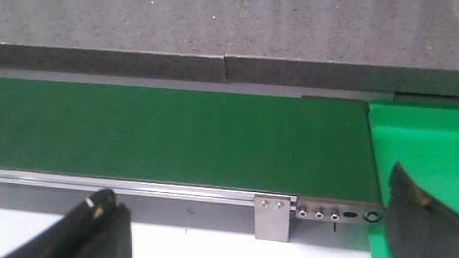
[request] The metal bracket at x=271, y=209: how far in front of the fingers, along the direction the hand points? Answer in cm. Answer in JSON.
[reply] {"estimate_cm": 22.3}
